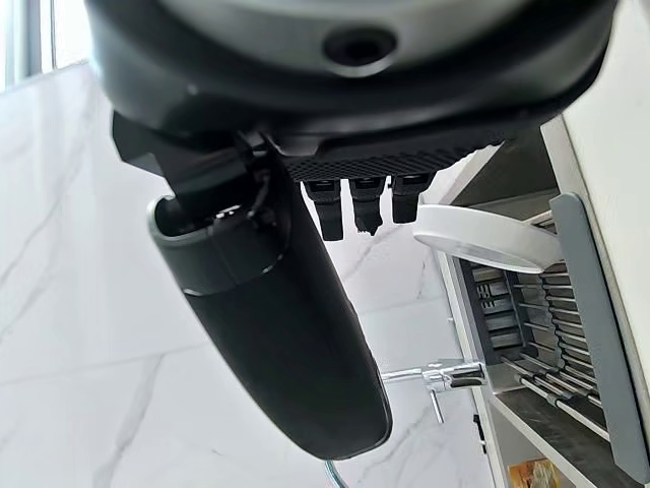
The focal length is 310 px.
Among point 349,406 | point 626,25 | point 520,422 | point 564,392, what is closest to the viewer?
point 349,406

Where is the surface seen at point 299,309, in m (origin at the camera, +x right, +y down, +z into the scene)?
(-0.005, 0.011, 0.066)

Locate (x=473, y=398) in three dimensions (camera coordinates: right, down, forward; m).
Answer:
(0.294, 0.278, 0.604)

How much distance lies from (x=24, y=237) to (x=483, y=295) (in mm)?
999

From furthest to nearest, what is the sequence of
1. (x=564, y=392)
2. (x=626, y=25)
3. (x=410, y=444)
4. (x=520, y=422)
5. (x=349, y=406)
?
(x=410, y=444), (x=520, y=422), (x=564, y=392), (x=626, y=25), (x=349, y=406)

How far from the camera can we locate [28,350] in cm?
68.7

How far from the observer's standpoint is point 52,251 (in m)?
0.712

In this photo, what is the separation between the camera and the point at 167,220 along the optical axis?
2.36 inches

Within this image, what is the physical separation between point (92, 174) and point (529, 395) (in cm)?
97.1

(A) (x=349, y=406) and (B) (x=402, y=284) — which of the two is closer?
(A) (x=349, y=406)

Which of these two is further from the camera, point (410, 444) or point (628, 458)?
point (410, 444)

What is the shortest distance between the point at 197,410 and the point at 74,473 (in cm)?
30.3

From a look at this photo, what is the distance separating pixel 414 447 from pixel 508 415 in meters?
0.265

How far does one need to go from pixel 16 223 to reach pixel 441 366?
996 millimetres

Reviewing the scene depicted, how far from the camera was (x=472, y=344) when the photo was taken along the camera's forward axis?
52.7 cm

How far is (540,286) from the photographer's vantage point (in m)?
0.389

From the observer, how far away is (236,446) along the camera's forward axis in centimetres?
62.9

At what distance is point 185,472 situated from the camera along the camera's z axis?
633mm

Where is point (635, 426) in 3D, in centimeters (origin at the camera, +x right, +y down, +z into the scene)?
(19.7, 10.8, 19.0)

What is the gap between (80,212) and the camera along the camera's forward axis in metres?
0.719

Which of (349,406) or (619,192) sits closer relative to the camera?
(349,406)

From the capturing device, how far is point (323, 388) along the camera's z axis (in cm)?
7.3

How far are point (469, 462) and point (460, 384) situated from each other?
0.728ft
